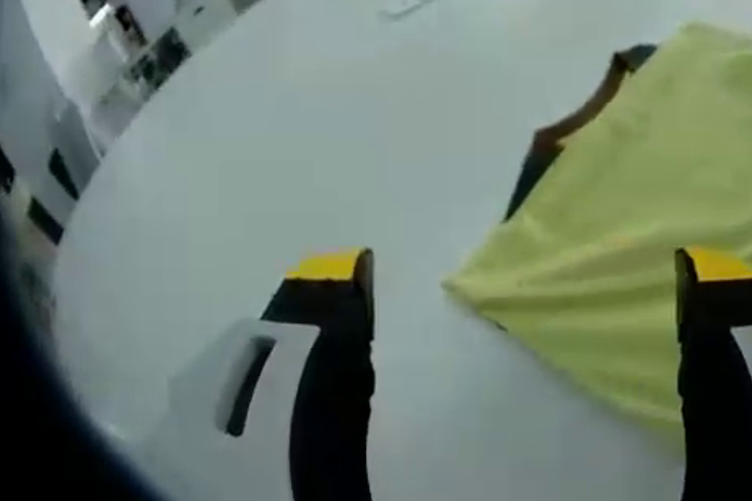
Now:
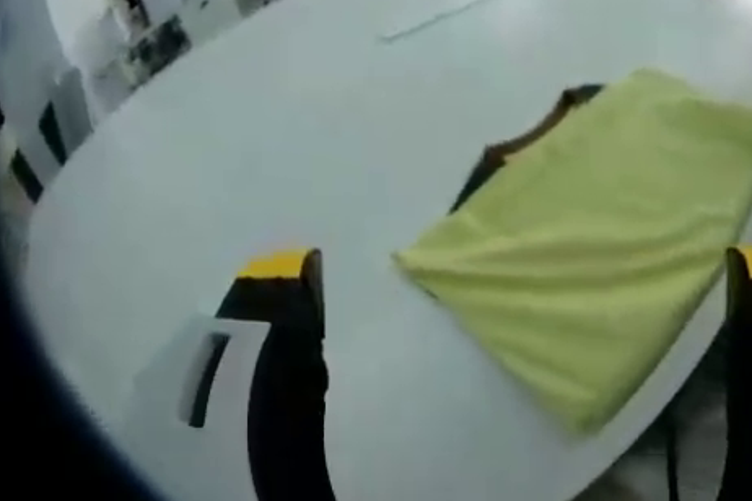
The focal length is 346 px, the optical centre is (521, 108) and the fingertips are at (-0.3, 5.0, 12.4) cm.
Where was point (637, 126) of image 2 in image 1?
[700, 91]
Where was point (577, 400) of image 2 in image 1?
[672, 421]
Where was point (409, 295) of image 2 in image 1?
[472, 330]
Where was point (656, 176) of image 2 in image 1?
[733, 149]
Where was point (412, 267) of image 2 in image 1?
[474, 298]
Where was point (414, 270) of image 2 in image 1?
[476, 301]
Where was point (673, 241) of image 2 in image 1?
out of view
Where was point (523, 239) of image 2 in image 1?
[599, 245]
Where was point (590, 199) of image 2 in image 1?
[667, 184]
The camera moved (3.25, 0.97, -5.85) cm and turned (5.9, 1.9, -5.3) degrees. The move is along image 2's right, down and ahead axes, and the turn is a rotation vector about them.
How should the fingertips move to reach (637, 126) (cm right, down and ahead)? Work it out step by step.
Same point in image 1: (700, 91)
Lens distortion: too large to triangulate
Depth ~ 35.3 cm
Right of the camera ~ 12.3 cm
Down from the camera ~ 1.9 cm
Offset = (right, down, depth) - fingertips = (12.3, 1.9, 35.3) - (-0.3, 5.0, 12.4) = (12.6, -3.1, 22.9) cm
Would closing now pinch that exact spot? no
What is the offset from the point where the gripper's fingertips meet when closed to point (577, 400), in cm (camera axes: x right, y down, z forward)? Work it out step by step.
Same point in image 1: (672, 421)
Lens distortion: too large to triangulate
Depth ~ 16.0 cm
Right of the camera ~ 3.6 cm
Down from the camera ~ 18.7 cm
Offset = (right, down, depth) - fingertips = (3.6, 18.7, 16.0) - (-0.3, 5.0, 12.4) = (3.9, 13.7, 3.6) cm
Would closing now pinch that exact spot? no
